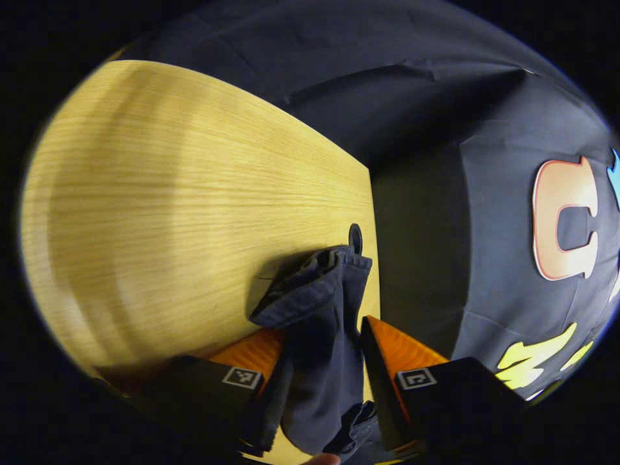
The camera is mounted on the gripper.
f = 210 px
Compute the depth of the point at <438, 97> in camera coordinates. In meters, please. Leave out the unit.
0.263

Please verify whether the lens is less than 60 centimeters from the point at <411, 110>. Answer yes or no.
yes

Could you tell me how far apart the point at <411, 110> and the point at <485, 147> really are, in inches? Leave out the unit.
6.7

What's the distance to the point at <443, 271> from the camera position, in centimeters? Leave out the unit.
30.7

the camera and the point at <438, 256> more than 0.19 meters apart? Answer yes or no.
yes

